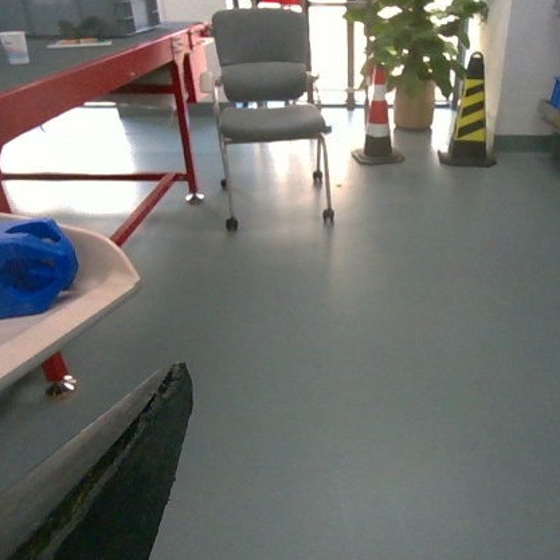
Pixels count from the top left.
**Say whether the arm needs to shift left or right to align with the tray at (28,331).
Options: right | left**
left

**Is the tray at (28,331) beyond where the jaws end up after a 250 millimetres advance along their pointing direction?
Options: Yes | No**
No

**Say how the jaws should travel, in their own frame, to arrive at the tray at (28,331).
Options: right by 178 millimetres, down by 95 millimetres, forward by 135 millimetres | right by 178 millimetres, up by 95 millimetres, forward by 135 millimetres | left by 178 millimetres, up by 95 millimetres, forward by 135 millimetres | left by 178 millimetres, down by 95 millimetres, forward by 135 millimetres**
left by 178 millimetres, down by 95 millimetres, forward by 135 millimetres

